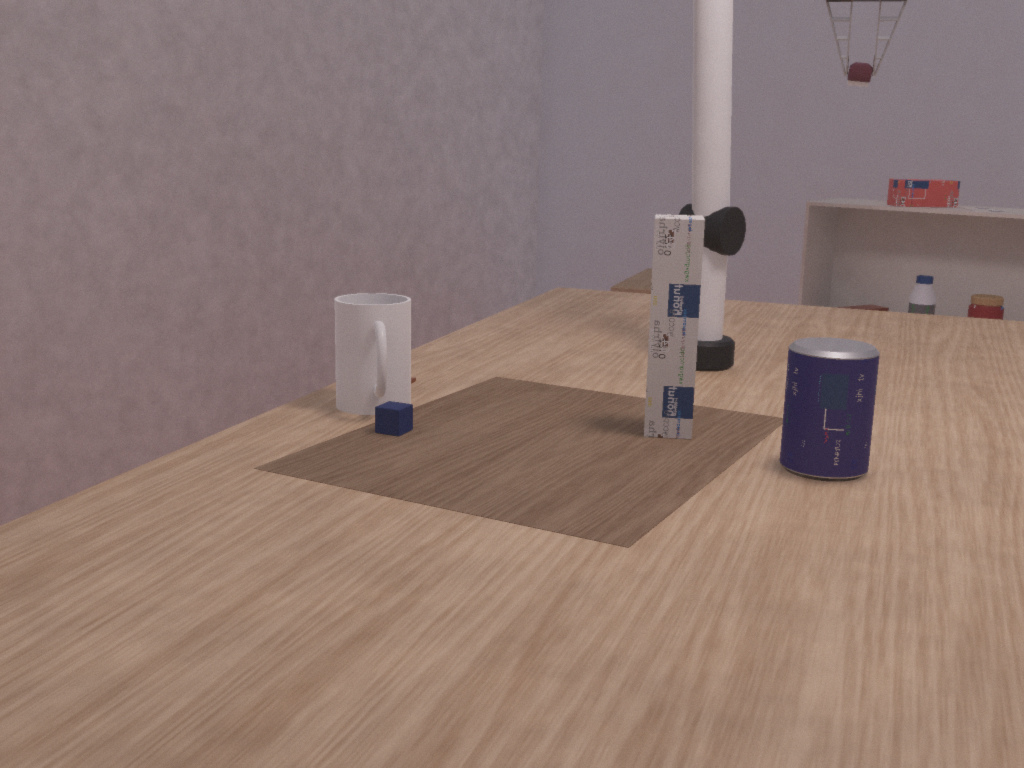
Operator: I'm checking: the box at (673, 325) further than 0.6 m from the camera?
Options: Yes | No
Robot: Yes
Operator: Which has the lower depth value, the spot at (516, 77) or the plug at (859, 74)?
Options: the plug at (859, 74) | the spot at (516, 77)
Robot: the plug at (859, 74)
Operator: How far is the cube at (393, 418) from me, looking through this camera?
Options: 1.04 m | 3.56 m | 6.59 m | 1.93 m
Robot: 1.04 m
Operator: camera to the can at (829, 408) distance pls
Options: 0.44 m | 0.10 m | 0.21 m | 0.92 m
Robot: 0.92 m
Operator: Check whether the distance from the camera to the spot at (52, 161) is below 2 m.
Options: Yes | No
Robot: No
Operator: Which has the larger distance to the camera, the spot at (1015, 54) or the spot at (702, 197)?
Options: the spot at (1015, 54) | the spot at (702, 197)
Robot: the spot at (1015, 54)
